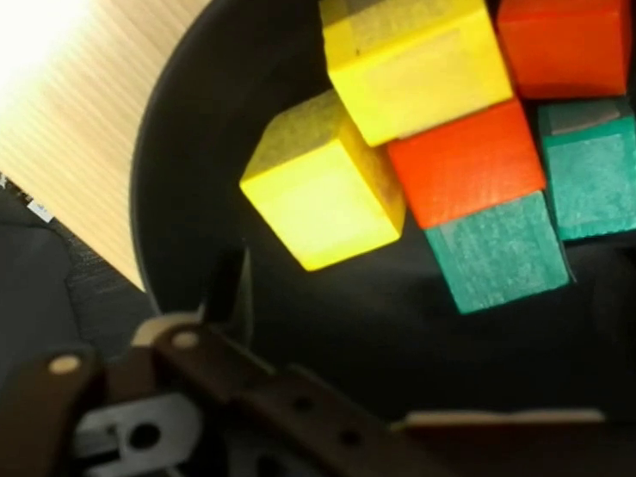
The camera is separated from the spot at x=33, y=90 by 22.4 centimeters.
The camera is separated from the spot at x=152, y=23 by 20.9 centimeters.
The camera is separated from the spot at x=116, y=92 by 22.1 centimeters.
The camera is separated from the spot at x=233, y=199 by 19.7 centimeters.
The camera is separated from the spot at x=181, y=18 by 20.7 centimeters.
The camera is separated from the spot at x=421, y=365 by 22.4 centimeters.
